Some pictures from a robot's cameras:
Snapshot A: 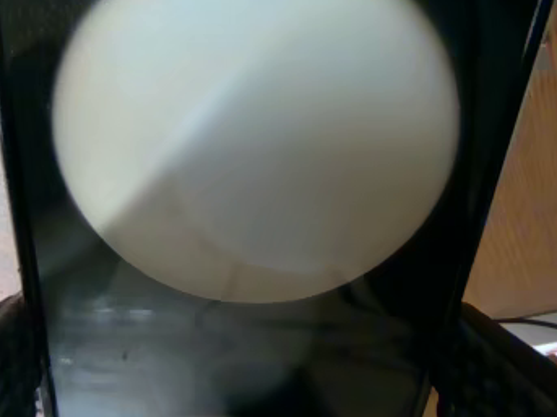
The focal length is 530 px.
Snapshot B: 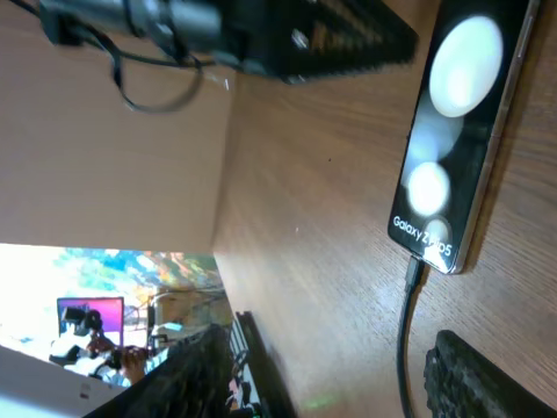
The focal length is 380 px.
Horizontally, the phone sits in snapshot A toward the left.
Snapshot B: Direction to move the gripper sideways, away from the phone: left.
